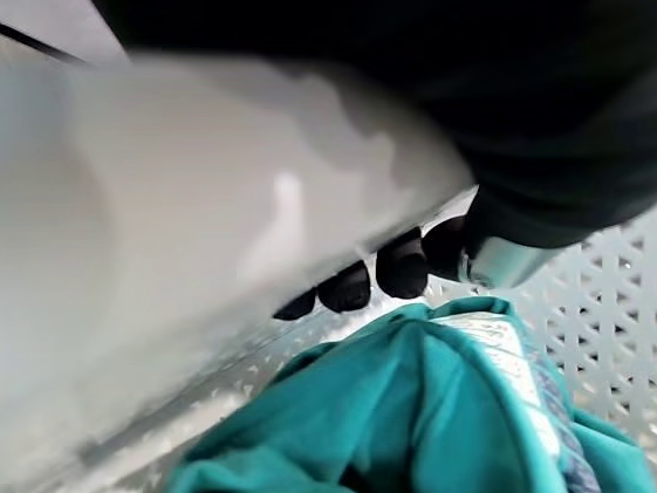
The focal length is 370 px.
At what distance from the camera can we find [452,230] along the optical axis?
0.107 m

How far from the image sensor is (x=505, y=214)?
8.1 cm

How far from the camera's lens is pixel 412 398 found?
0.105 m

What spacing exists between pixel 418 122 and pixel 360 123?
0.012 m

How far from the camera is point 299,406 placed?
0.387 ft

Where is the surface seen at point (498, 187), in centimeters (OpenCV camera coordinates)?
(3.4, -1.2, 7.5)

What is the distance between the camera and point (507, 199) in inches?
2.99

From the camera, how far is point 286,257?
0.061 m

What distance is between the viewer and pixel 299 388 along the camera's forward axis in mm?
121

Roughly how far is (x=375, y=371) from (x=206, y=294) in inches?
2.89

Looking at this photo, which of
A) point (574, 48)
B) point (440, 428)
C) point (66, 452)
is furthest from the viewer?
point (440, 428)

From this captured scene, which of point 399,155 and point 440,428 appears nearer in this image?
point 399,155

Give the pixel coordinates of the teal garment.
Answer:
(440, 429)

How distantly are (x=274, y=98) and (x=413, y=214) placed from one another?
34 mm

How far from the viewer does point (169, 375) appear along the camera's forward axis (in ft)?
0.197

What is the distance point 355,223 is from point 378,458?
76 millimetres

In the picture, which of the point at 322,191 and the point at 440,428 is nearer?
the point at 322,191

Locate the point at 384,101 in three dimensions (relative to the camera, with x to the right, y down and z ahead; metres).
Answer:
(0.010, -0.026, 0.066)
